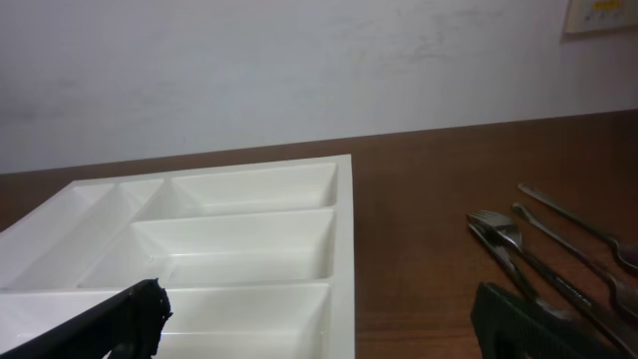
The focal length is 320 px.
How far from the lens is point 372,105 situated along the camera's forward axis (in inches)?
23.37

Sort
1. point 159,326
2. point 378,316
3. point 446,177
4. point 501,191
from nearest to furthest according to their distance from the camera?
1. point 159,326
2. point 378,316
3. point 501,191
4. point 446,177

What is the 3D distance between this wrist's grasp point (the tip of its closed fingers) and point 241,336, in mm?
219

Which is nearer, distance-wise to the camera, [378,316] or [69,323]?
[69,323]

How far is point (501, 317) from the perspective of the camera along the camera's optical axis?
8.0cm

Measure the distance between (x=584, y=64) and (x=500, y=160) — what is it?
252mm

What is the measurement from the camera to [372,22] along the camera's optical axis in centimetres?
52.8

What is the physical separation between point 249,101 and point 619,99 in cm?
65.0

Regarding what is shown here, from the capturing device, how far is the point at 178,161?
642 mm

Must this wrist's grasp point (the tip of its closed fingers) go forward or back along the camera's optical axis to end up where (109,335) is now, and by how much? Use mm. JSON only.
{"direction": "back", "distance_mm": 24}

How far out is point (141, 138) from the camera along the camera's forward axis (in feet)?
2.182

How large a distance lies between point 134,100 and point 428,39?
0.554 meters

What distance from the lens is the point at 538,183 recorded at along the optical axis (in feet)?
1.324

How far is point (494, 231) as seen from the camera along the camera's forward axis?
1.104 ft

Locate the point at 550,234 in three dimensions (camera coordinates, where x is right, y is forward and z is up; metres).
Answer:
(0.239, 0.326, -0.058)

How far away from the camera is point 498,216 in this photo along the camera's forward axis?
36.1cm

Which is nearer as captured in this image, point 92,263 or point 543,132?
point 92,263

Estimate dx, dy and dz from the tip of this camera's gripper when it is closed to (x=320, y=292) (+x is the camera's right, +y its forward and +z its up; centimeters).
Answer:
(0.4, 15.6, -5.4)

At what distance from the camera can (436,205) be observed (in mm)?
396

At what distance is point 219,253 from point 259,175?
0.404 ft

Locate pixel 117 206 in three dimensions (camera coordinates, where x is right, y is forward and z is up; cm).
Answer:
(-28.6, 46.2, -4.1)

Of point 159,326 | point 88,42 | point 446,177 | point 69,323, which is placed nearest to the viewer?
point 69,323

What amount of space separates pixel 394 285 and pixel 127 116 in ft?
1.997

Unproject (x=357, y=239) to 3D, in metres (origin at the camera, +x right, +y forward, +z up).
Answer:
(0.046, 0.363, -0.069)

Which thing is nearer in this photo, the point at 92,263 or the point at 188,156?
the point at 92,263

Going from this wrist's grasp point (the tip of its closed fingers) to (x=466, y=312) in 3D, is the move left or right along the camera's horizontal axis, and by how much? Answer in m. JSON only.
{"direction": "right", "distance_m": 0.125}

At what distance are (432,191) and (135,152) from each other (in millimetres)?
600
